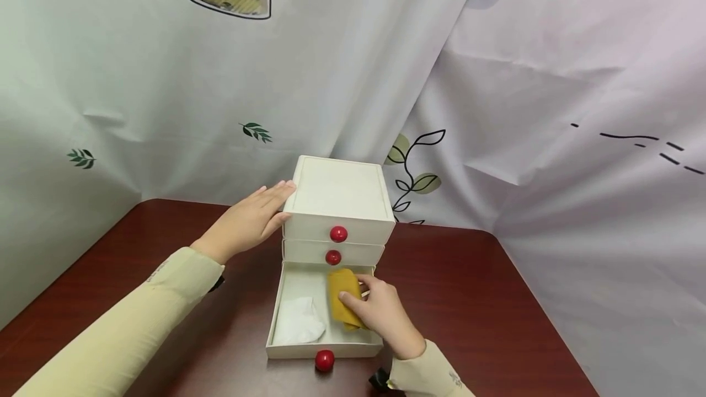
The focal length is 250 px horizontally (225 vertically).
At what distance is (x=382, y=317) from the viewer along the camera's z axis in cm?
36.7

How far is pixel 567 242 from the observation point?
1.767 ft

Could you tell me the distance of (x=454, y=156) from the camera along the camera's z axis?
24.10 inches

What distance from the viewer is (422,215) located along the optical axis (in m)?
0.75

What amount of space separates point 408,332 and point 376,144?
0.41m

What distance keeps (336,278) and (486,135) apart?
45.6 centimetres

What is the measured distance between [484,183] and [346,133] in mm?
367

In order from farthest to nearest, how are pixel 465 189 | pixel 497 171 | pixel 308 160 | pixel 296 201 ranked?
1. pixel 465 189
2. pixel 497 171
3. pixel 308 160
4. pixel 296 201

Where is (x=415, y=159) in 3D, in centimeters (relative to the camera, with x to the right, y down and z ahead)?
(14.2, -11.1, 63.5)

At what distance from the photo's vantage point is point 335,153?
1.902 feet

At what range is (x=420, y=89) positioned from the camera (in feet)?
1.62

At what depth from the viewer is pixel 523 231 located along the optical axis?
628 millimetres

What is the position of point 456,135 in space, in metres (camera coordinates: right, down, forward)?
(0.221, -0.159, 0.575)

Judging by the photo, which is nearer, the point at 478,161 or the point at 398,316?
the point at 398,316

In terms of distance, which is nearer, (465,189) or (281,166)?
(281,166)

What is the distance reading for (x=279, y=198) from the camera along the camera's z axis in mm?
424

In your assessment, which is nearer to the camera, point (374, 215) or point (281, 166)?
point (374, 215)

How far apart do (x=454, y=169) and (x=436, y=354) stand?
45.1 centimetres

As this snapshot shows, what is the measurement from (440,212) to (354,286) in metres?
0.41

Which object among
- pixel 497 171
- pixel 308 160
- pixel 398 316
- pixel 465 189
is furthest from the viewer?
pixel 465 189

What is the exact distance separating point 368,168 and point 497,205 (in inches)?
14.67

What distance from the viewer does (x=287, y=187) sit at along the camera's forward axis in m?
0.45

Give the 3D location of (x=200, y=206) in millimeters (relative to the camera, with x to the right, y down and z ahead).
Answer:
(-410, 22, 660)
